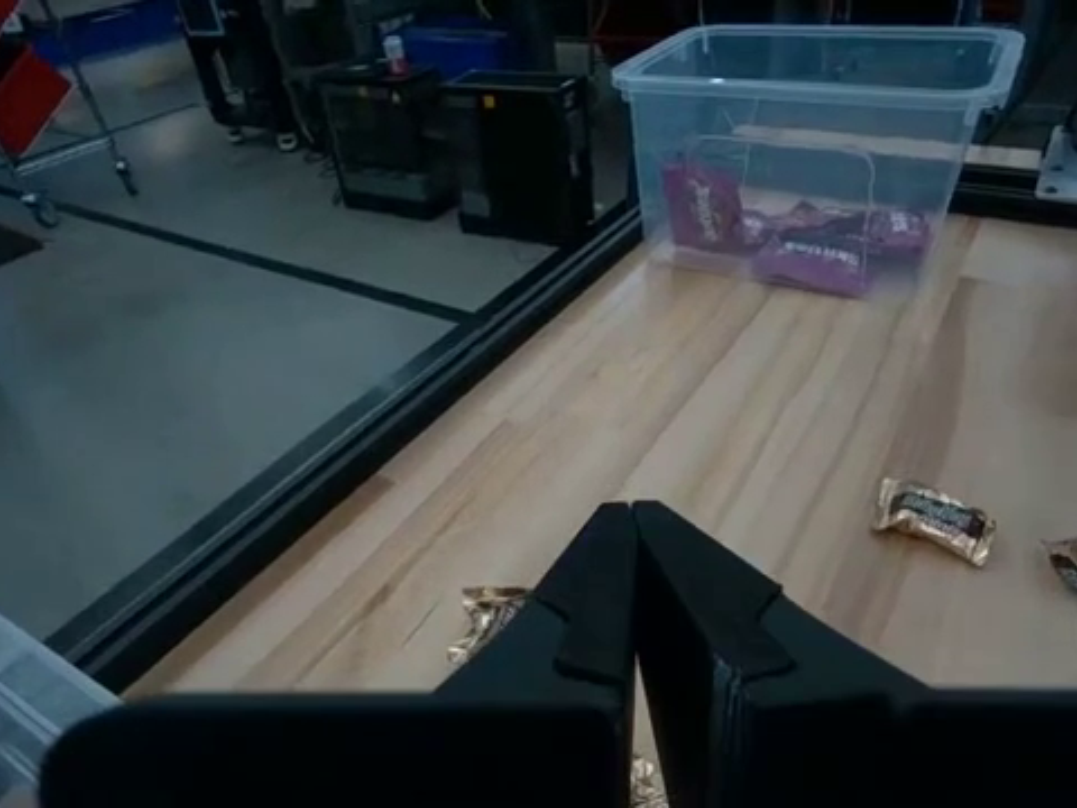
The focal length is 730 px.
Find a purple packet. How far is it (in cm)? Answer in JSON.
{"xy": [703, 198], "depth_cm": 53.9}
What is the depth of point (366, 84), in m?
2.655
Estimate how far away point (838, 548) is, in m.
0.345
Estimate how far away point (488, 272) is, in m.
2.483
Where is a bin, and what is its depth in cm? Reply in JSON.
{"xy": [804, 122], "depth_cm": 46.4}
